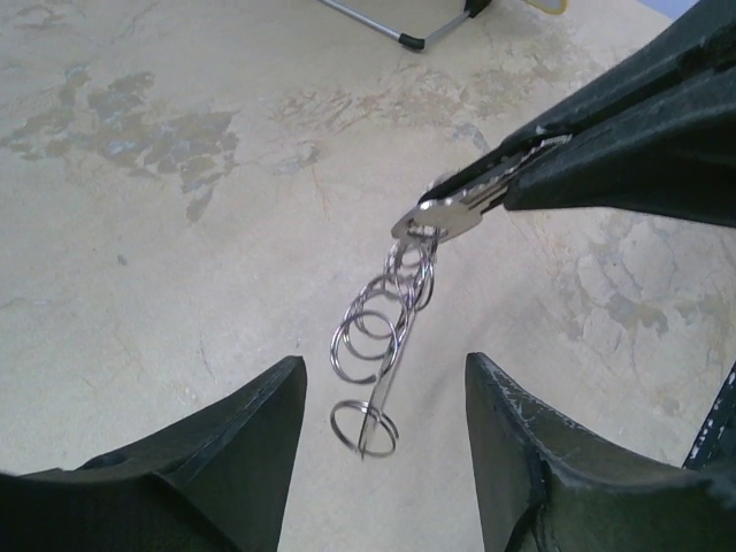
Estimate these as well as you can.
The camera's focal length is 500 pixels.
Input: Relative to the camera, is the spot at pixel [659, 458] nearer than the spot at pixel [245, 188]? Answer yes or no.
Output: Yes.
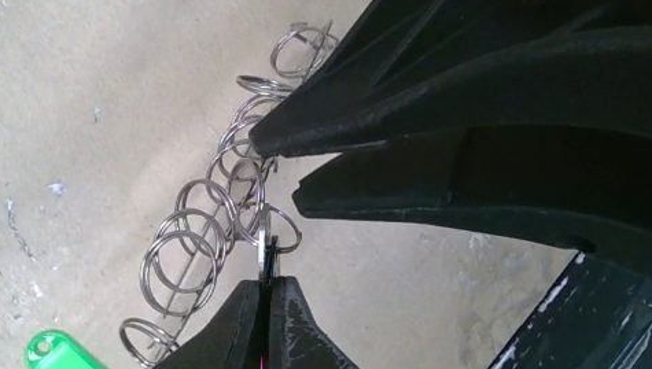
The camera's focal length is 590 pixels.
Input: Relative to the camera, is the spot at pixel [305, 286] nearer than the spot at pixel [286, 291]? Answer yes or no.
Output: No.
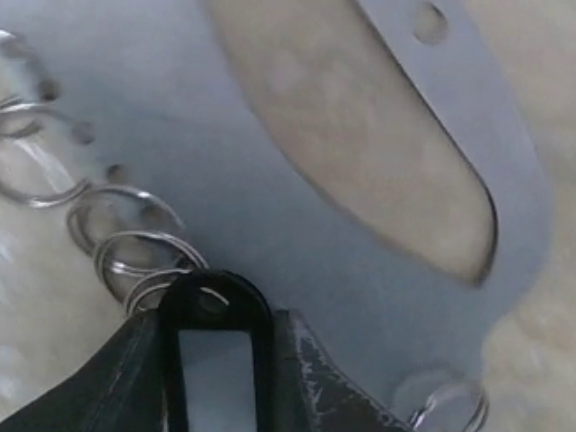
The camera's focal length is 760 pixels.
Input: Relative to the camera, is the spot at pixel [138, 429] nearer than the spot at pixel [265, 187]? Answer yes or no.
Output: Yes.
